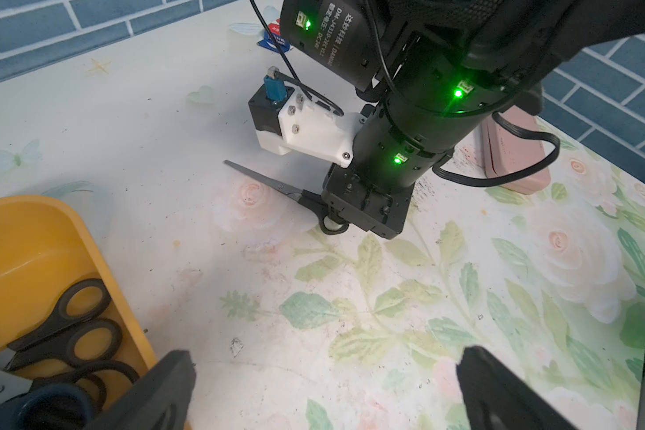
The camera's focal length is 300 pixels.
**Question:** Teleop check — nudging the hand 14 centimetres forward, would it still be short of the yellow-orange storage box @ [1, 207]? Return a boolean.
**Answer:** False

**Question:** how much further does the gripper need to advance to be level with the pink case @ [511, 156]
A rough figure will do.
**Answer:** Around 0.28 metres.

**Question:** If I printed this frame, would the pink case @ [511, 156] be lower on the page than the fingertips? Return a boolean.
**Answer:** False.

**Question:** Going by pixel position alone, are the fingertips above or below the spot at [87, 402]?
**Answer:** Above.

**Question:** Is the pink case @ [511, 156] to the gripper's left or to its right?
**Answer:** Right.

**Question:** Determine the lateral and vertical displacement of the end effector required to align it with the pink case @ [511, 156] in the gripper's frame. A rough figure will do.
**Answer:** 0.23 metres to the right, 0.05 metres down.

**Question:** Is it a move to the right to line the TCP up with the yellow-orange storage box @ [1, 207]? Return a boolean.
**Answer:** False

